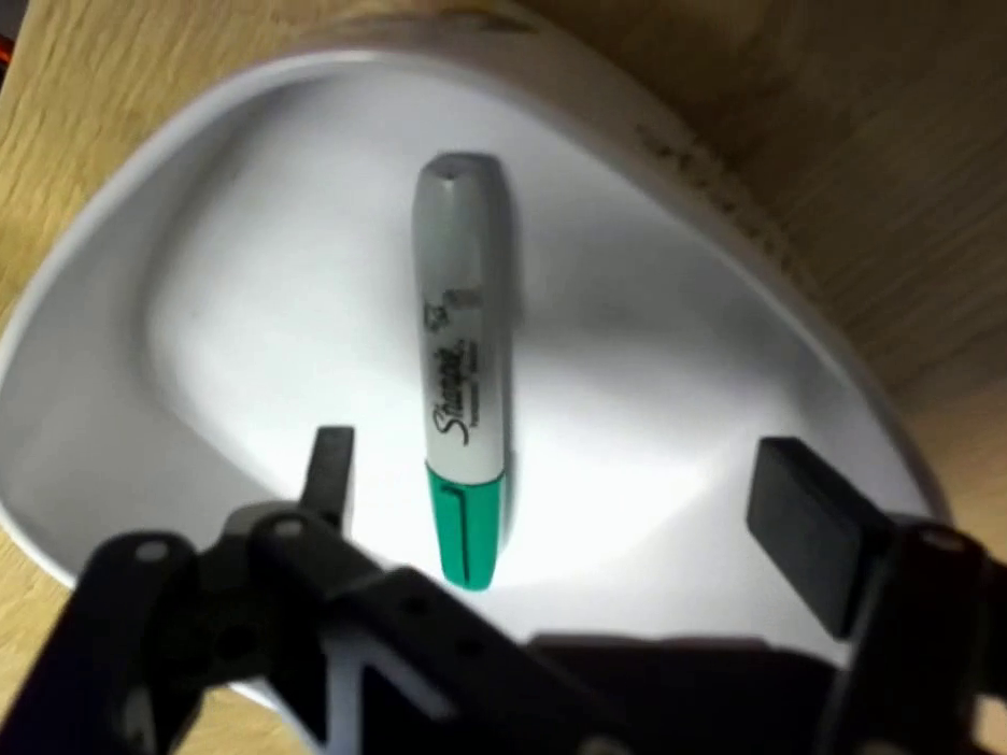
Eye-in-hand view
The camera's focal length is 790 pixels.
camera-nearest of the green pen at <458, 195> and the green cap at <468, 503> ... the green pen
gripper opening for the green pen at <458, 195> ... 19 mm
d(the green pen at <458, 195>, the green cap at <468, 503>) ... 89 mm
